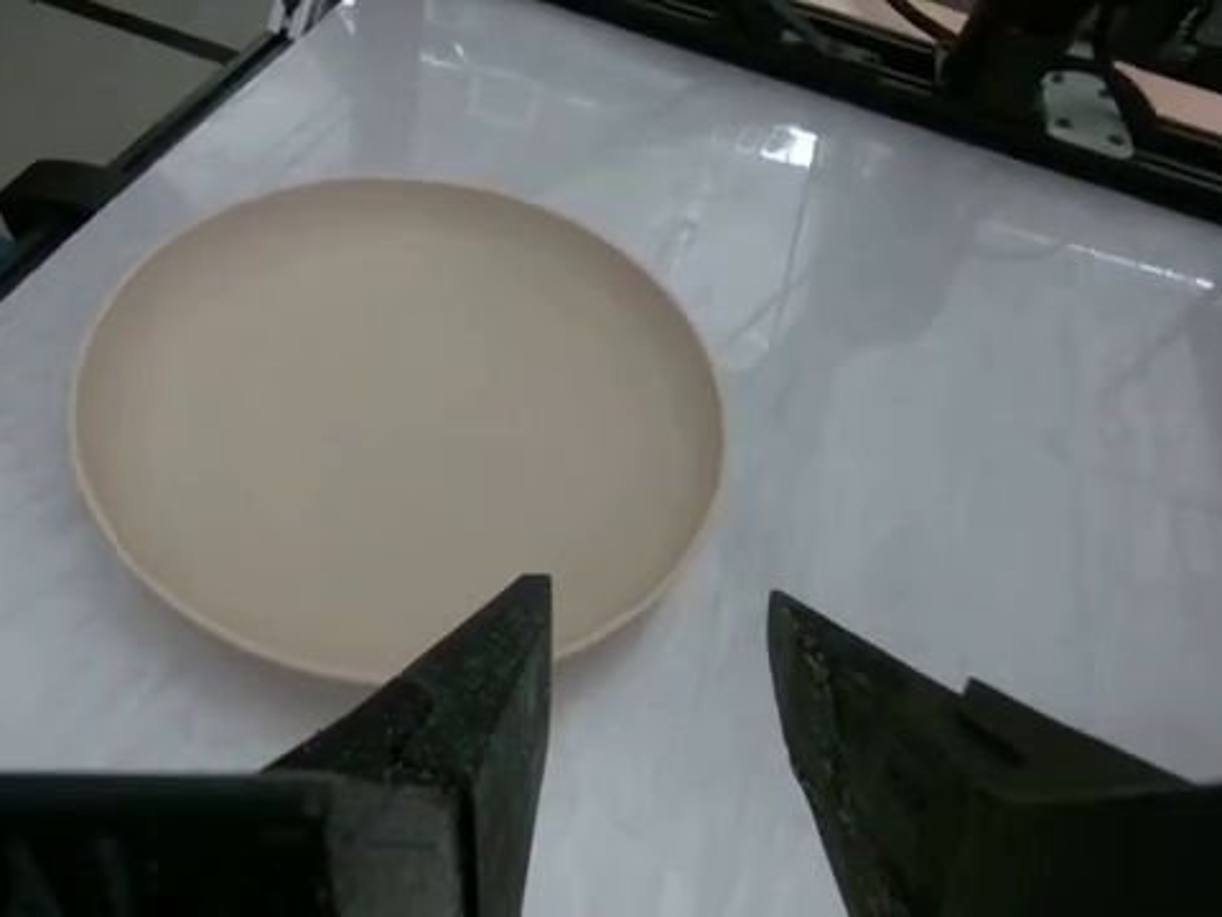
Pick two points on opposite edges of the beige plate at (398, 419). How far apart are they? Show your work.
Real size ≈ 18.9 cm
Edge pixels: (74, 466), (715, 387)
Size in pixels = √((715 - 74)² + (466 - 387)²) = 646 px
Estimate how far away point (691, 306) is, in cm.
33.6
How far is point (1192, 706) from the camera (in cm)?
26.4
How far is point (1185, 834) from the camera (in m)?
0.041
